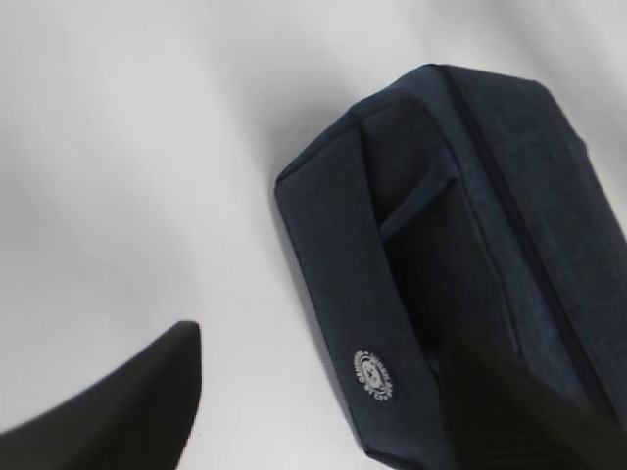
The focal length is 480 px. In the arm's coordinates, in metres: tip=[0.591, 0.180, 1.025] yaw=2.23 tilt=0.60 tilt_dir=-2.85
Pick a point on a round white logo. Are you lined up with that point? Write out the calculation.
Round white logo: pixel (372, 374)
Spot straight below the gripper: (236, 319)
Offset right in the image ≈ 0.085 m
Offset up in the image ≈ -0.033 m
Image right, in the arm's axes = (cos(yaw), sin(yaw)) = (cos(2.23), sin(2.23)) = (-0.612, 0.790)
Image up, in the arm's axes = (-sin(yaw), cos(yaw)) = (-0.790, -0.612)
Move = offset right * image right + offset up * image up = 0.085 * (-0.612, 0.790) + (-0.033) * (-0.790, -0.612) = (-0.026, 0.087) m
New position = tip + move = (0.591, 0.180) + (-0.026, 0.087) = (0.565, 0.267) m
Length of the move = sqrt((-0.026)^2 + 0.087^2) = 0.091 m
Lined up (within 0.02 m)? 0.091 >= 0.02, so no
